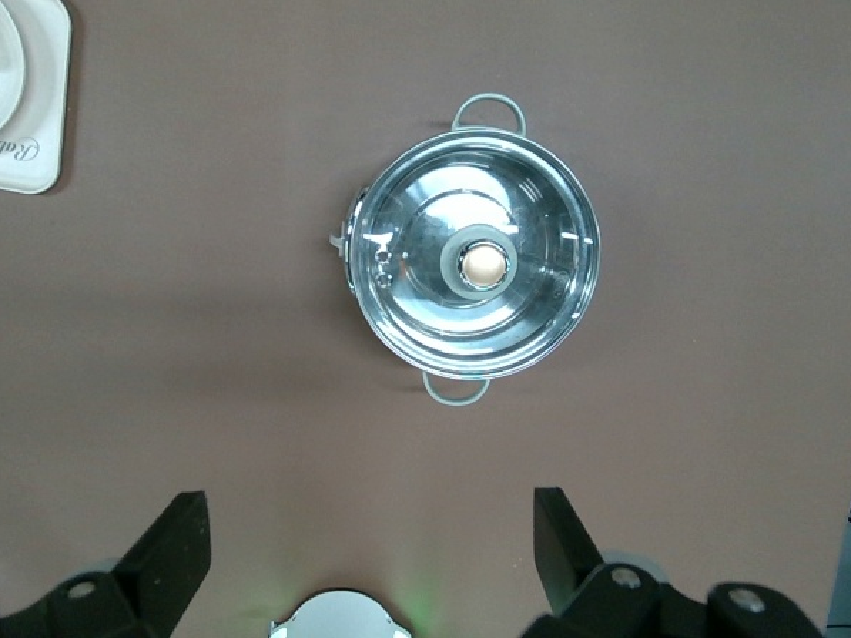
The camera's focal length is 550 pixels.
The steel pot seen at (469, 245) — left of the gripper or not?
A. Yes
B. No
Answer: B
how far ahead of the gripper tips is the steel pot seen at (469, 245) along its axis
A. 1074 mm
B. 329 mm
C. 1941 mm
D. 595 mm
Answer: B
